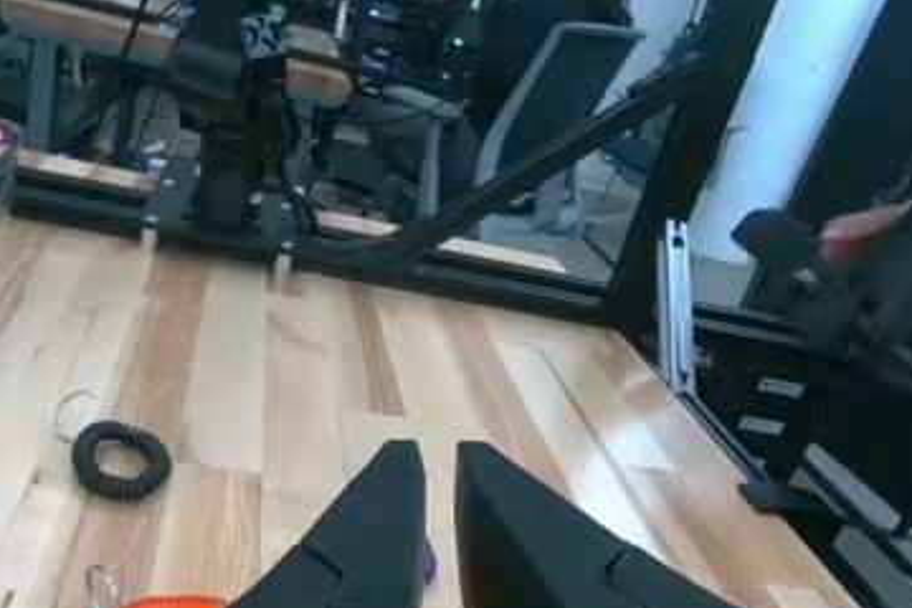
Question: Which way should the gripper move sideways to bump into the black coil, left or right, from the camera's view?
Answer: Left.

Question: To shove the black coil toward the middle of the image, which side of it do you press on, left or right?
Answer: Left.

